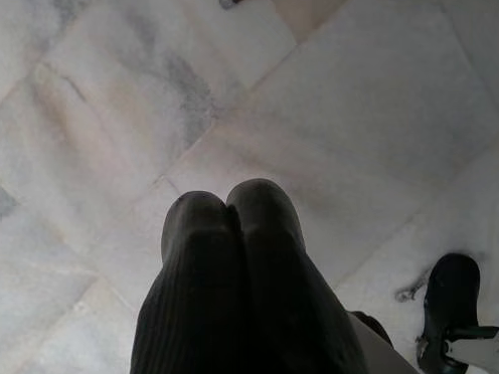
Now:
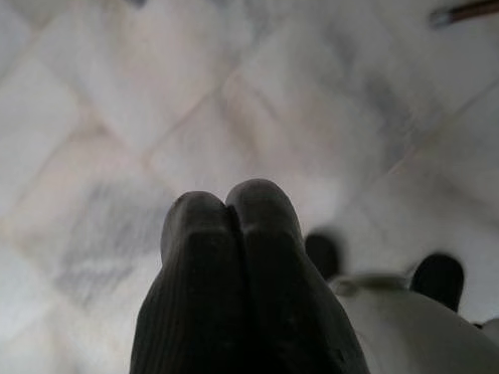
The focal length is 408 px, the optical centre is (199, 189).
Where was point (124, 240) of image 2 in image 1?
out of view
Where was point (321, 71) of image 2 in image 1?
[125, 54]
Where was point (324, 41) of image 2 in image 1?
[127, 25]
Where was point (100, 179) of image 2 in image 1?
out of view
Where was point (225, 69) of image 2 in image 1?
[35, 56]
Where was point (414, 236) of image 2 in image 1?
hidden
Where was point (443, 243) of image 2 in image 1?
hidden
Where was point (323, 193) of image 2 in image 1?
[131, 170]
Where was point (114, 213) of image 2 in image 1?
out of view
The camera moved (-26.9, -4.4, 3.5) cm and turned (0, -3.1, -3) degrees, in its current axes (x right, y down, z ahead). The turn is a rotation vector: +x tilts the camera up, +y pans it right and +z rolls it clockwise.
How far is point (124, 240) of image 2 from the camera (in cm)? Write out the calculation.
Same point in image 1: out of view, so can't triangulate
Estimated depth ≈ 67.4 cm
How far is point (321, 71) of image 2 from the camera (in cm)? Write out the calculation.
Same point in image 1: (125, 54)
Lens distortion: small
Without the rotation = (125, 54) rotated by (0, 3.1, 3) degrees = (155, 52)
Disparity in x = 155 - 321 = -166 px
Pixels from centre = 155 - 199 = -44 px
Depth = (focal length · move right - pixels from centre · move ahead) / disparity = (408 · (-26.9) - (-44) · 3.5) / (-166) = (-10975.2 - (-154)) / (-166) = -10821.2 / (-166) = 65.2 cm
